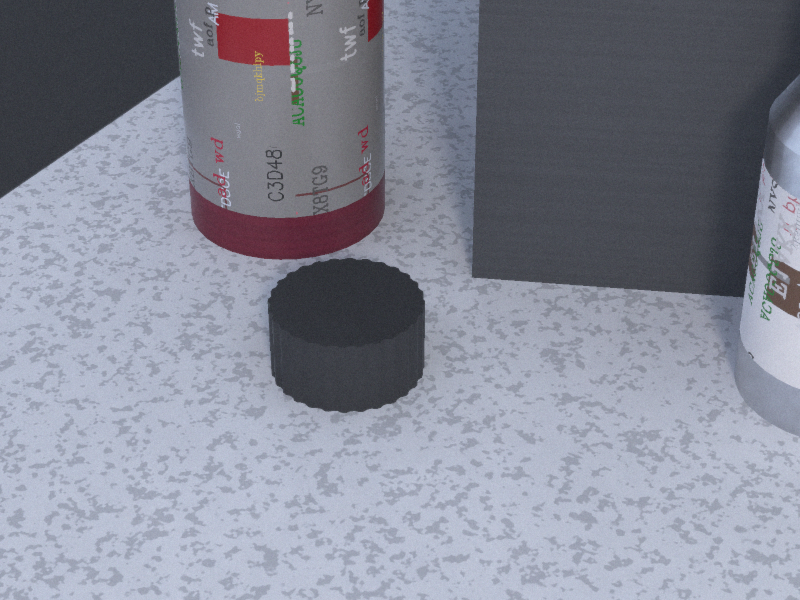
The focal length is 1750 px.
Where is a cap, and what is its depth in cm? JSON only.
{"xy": [347, 334], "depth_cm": 46.0}
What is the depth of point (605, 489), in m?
0.442
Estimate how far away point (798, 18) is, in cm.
46.1
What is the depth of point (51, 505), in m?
0.438
